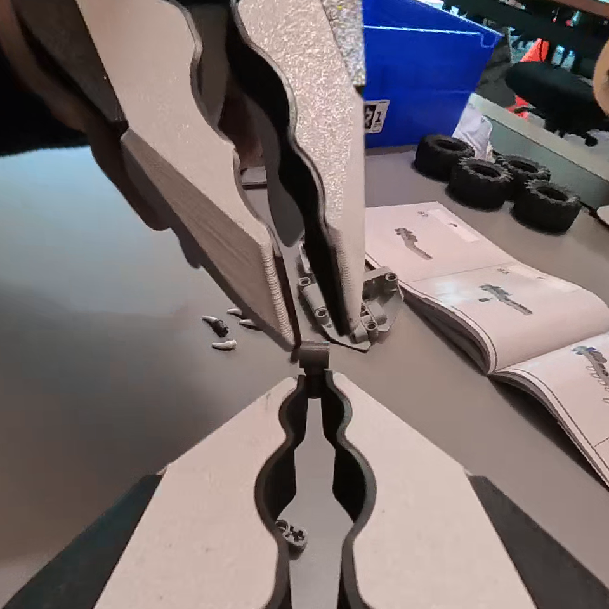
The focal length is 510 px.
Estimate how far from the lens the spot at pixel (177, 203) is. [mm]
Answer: I'd estimate 137 millimeters.
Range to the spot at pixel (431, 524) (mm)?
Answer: The spot at pixel (431, 524) sits about 77 millimeters away.
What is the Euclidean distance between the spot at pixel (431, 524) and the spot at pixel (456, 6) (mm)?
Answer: It comes to 2554 millimeters.
